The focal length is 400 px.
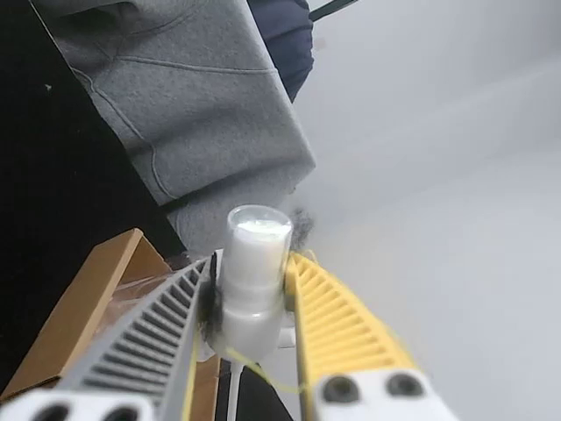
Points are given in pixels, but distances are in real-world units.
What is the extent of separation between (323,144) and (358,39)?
0.539m

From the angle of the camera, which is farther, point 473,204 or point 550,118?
point 550,118

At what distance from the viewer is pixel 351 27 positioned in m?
1.961

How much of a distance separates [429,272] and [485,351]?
0.344 m

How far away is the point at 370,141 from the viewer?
2.149 metres

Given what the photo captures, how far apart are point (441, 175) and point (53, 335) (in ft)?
5.786

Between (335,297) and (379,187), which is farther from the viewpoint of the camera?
(379,187)

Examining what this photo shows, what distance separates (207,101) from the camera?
58.8 cm

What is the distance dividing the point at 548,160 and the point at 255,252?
1790mm

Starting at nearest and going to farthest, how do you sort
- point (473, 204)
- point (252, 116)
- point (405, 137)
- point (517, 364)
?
point (252, 116) → point (517, 364) → point (473, 204) → point (405, 137)

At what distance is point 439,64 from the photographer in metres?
1.954

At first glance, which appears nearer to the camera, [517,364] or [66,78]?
[66,78]

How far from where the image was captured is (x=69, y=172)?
15.04 inches

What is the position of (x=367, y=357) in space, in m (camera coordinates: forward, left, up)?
(0.086, -0.021, -0.033)

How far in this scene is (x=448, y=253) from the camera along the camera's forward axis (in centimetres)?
132.9

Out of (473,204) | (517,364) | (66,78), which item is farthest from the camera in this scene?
(473,204)

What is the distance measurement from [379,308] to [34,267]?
1.124m

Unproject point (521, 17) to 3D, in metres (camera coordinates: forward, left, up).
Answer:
(1.850, -1.175, 0.886)

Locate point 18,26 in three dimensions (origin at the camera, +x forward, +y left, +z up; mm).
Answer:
(395, 251, 180)

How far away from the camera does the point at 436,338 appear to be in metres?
1.067

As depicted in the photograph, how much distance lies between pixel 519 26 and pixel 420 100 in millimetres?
536

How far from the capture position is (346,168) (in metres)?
2.100

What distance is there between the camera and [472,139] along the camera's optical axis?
1900mm
